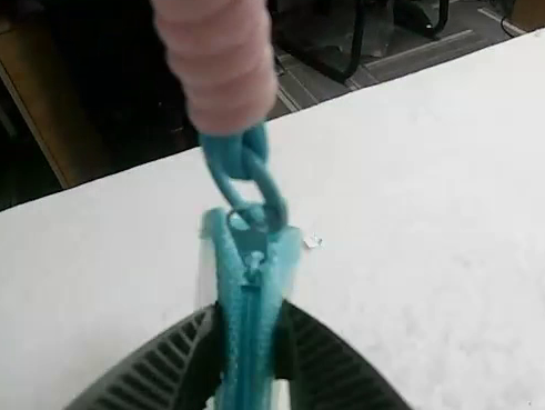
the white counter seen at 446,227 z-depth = 39.3 cm
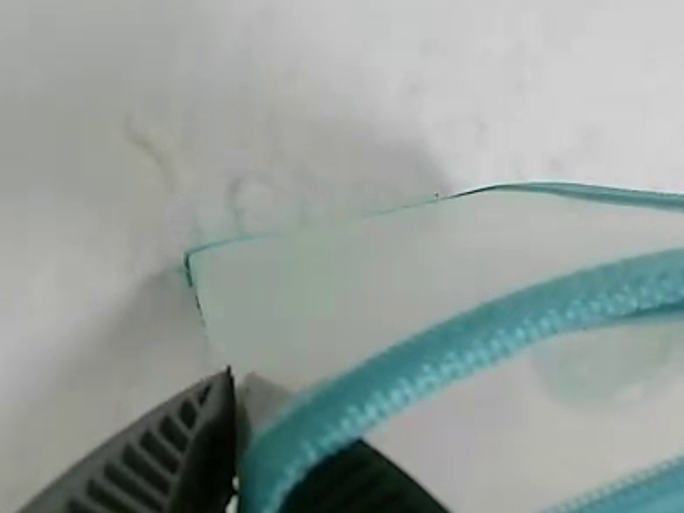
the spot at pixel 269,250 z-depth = 27.6 cm
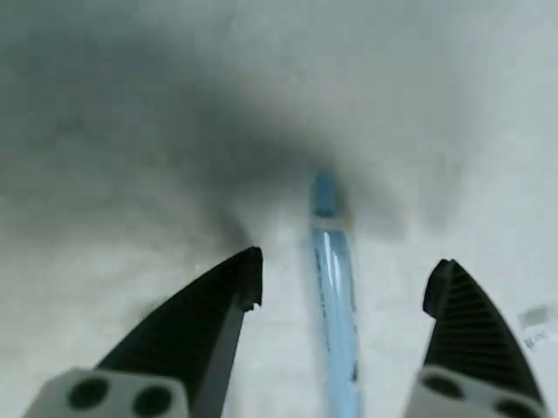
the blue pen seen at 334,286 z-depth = 15.2 cm
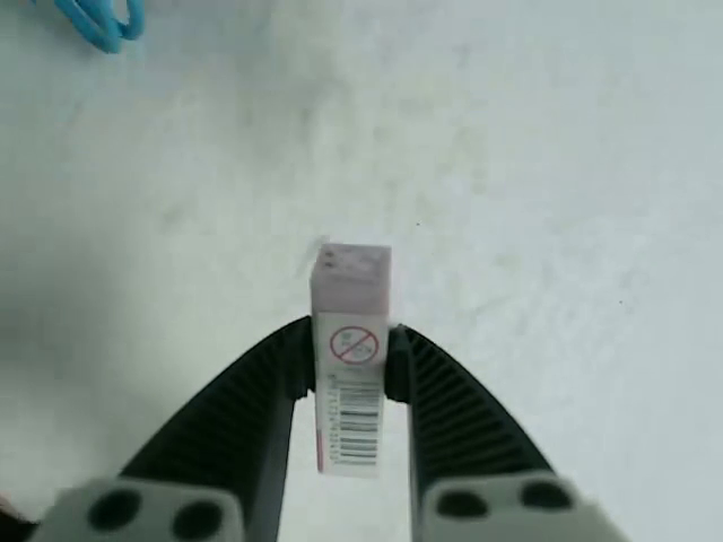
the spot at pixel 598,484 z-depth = 28.5 cm
